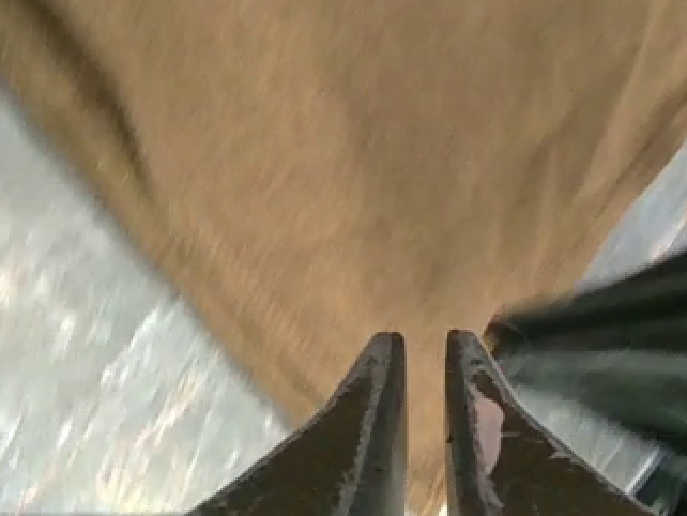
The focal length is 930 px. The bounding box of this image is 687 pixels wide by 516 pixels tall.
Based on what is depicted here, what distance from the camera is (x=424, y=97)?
267 millimetres

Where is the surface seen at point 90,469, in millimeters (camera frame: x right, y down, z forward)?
(-60, 50, 229)

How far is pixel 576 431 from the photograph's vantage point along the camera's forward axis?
0.40 m

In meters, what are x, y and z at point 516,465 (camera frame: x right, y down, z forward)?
(0.017, 0.020, 0.089)

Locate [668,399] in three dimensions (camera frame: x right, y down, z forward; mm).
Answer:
(87, 38, 242)

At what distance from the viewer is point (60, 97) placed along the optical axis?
7.61 inches

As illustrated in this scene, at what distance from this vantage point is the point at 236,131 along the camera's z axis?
225mm

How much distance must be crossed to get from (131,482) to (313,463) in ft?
0.52

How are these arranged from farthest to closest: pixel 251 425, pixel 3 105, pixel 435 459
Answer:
pixel 435 459, pixel 251 425, pixel 3 105

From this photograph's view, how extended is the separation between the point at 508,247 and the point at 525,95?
0.05 meters

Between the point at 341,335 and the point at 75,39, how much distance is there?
11.6 cm

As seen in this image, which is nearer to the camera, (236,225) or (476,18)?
(236,225)

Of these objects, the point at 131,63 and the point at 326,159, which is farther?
the point at 326,159

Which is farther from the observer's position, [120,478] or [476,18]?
[476,18]

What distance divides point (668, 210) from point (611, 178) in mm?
72

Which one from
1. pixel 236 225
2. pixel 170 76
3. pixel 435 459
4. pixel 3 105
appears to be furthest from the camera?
pixel 435 459

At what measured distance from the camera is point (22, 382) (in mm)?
209

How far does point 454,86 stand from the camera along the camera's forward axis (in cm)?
27.5

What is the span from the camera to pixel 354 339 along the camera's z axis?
0.27 m

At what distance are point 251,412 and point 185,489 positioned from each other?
0.086 feet

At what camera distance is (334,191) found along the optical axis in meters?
0.25

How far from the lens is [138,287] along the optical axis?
0.22 metres

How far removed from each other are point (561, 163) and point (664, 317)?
100 millimetres
